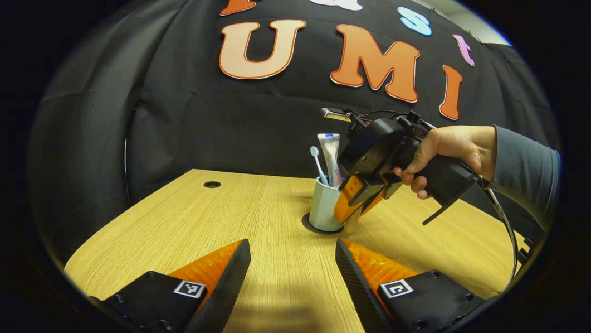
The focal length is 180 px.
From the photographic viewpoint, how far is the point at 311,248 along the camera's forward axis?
318mm

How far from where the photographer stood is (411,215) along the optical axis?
0.463 m

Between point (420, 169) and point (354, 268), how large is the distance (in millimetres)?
159

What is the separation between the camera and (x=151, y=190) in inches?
22.50

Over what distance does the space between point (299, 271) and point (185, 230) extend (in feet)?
0.843

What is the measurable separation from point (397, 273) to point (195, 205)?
48.2 cm

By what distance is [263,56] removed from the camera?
1.668ft

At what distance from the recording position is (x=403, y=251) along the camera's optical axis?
297mm

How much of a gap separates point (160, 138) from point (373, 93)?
865 mm

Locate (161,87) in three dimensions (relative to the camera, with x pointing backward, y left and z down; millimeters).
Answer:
(-500, 541, -368)

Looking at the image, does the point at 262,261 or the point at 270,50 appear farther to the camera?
the point at 270,50

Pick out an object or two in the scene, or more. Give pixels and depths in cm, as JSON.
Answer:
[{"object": "light wooden table", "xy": [248, 222], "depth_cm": 39.3}, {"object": "pale blue-grey cup", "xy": [324, 206], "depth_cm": 35.6}, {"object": "round dark coaster", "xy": [309, 226], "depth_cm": 39.6}]

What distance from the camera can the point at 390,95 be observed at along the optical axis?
0.563 meters

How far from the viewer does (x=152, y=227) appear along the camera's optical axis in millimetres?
280

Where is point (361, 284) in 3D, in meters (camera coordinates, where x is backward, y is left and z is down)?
(-0.078, -0.040, 0.078)

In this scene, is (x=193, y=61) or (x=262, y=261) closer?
(x=262, y=261)

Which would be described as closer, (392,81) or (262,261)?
(262,261)

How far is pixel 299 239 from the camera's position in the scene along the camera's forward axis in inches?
13.61
